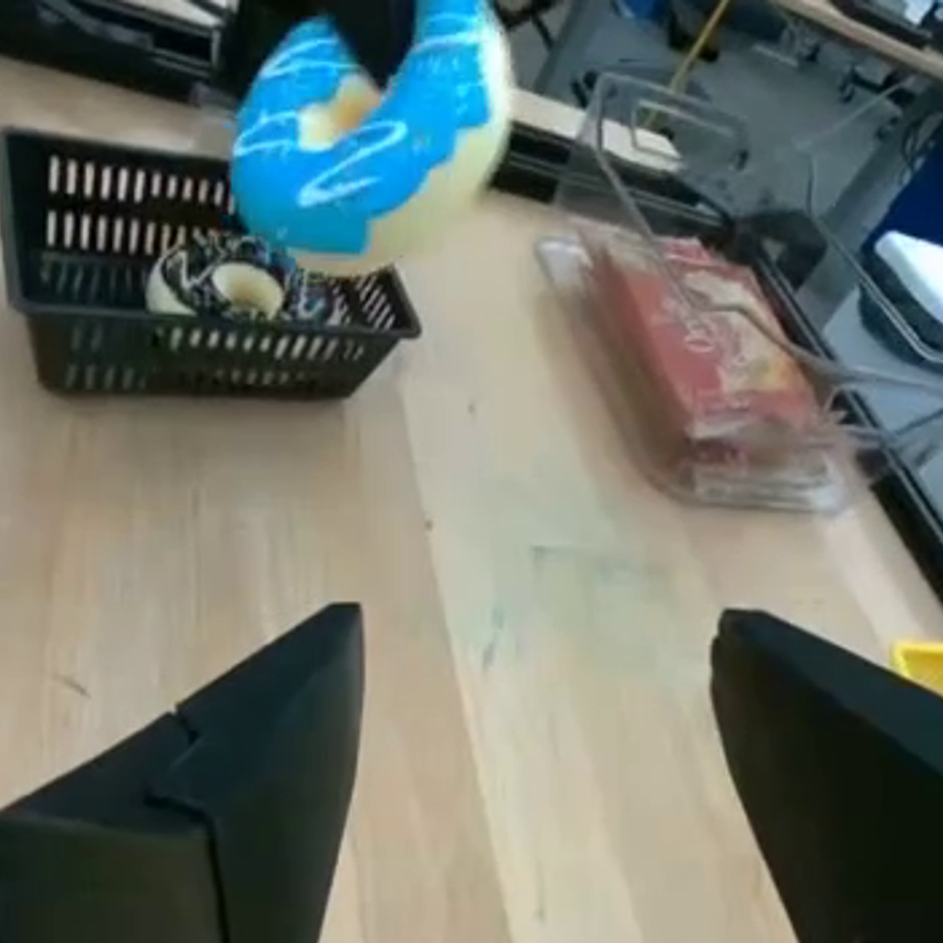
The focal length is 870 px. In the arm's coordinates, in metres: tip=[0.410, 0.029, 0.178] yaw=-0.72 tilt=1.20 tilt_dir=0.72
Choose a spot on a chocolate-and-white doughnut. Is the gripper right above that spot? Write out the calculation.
Chocolate-and-white doughnut: at (210, 278)
Spot straight below the gripper: below the image
Gap right in the image ≈ -0.074 m
Gap up in the image ≈ 0.257 m
Image right, in the arm's axes = (cos(yaw), sin(yaw)) = (cos(-0.72), sin(-0.72)) = (0.752, -0.659)
Image up, in the arm's axes = (-sin(yaw), cos(yaw)) = (0.659, 0.752)
Move = gap right * image right + gap up * image up = -0.074 * (0.752, -0.659) + 0.257 * (0.659, 0.752) = (0.114, 0.242) m
New position = tip + move = (0.410, 0.029) + (0.114, 0.242) = (0.524, 0.271) m
Distance to move = sqrt(0.114^2 + 0.242^2) = 0.268 m
Lined up (within 0.02 m)? 0.268 >= 0.02, so no
